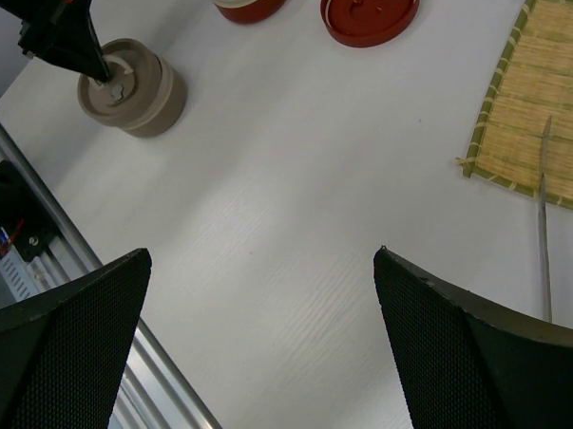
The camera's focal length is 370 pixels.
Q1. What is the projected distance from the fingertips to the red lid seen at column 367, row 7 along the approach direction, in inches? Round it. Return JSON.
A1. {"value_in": 16}

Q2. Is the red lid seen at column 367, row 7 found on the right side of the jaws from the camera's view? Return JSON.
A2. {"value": true}

